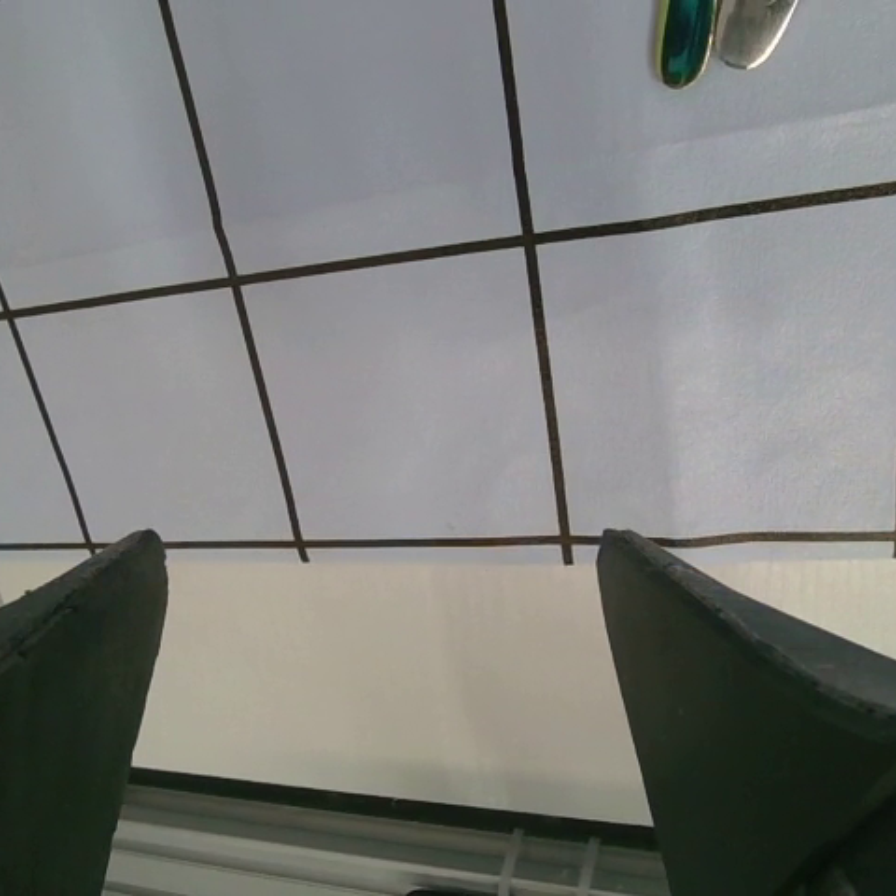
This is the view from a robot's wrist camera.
Work out how far left or right the green-tinted utensil seen at (680, 47) is from the claw. Measure in m. No need to be exact. -> right by 0.06 meters
How far into the scene is the green-tinted utensil seen at (680, 47), counting from the camera, in m? No need to be exact. -> approximately 0.17 meters
